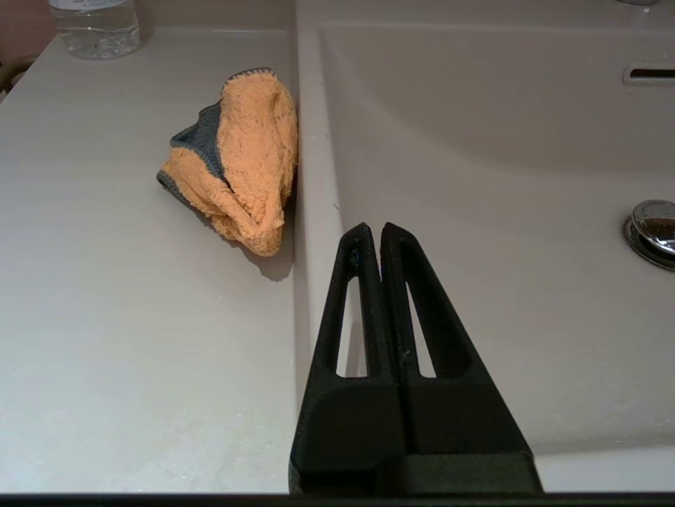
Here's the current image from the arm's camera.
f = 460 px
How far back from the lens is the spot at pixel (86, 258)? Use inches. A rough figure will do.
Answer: ~10 inches
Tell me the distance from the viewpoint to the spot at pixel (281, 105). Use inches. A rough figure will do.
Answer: ~9 inches
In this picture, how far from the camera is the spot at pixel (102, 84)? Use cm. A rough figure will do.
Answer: ~38 centimetres
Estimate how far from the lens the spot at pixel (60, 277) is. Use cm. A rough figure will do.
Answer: ~24 centimetres
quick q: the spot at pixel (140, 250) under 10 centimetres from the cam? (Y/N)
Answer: N
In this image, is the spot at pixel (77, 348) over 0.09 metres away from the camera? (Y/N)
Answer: Y
